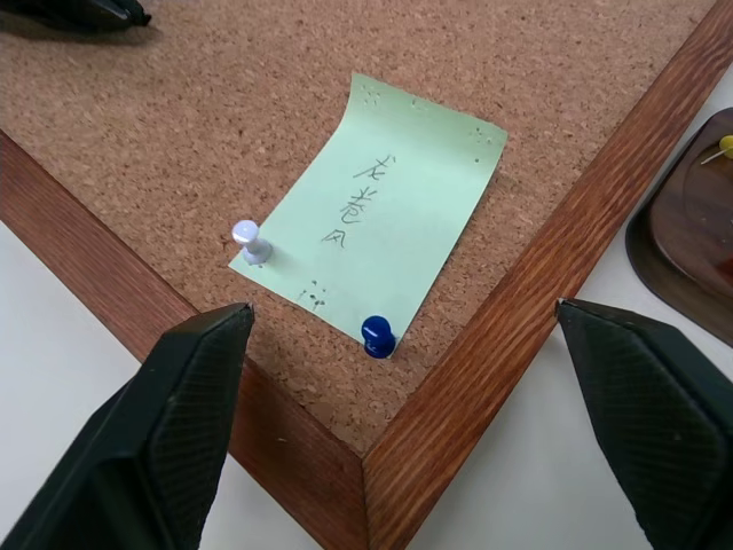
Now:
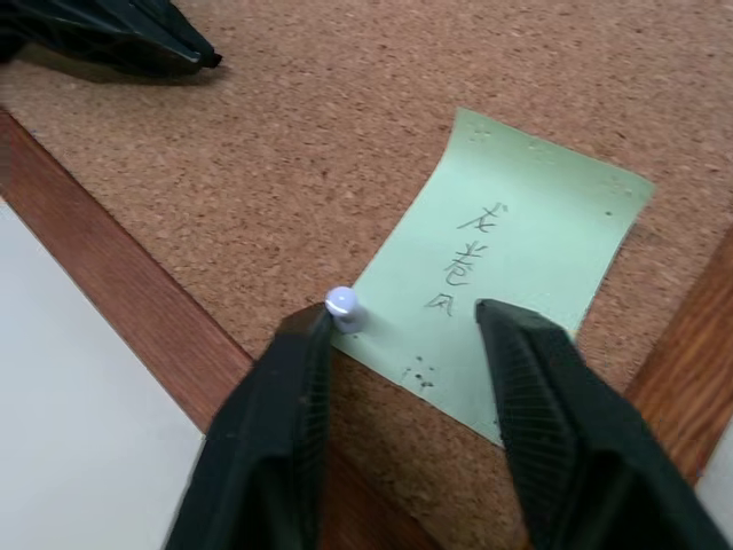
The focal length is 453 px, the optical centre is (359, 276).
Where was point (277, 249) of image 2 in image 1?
[196, 195]
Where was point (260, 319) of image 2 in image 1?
[178, 253]
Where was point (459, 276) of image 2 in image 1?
[352, 216]
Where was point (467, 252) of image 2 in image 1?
[361, 196]
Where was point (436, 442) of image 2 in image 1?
[325, 348]
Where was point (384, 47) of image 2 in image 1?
[301, 22]
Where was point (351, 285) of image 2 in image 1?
[258, 224]
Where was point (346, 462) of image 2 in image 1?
[247, 364]
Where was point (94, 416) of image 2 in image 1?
[25, 343]
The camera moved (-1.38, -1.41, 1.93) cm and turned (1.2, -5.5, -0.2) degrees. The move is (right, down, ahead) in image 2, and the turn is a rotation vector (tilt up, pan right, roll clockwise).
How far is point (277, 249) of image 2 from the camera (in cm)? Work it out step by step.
Same point in image 1: (196, 195)
Lens distortion: small
Corrected for the turn = (196, 195) rotated by (-1.2, 5.5, 0.2) degrees = (244, 206)
Disparity in y = 206 - 249 = -43 px
Pixels from centre = 206 - 276 = -70 px
Depth = (focal length · move down - pixels from centre · move ahead) / disparity = (453 · (-1.41) - (-70) · 1.93) / (-43) = (-638.73 - (-135.1)) / (-43) = -503.63 / (-43) = 11.7 cm
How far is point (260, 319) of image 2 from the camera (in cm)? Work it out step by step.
Same point in image 1: (178, 253)
Lens distortion: small
Corrected for the turn = (178, 253) rotated by (-1.2, 5.5, 0.2) degrees = (227, 263)
Disparity in y = 263 - 319 = -56 px
Pixels from centre = 263 - 276 = -13 px
Depth = (focal length · move down - pixels from centre · move ahead) / disparity = (453 · (-1.41) - (-13) · 1.93) / (-56) = (-638.73 - (-25.09)) / (-56) = -613.64 / (-56) = 11.0 cm
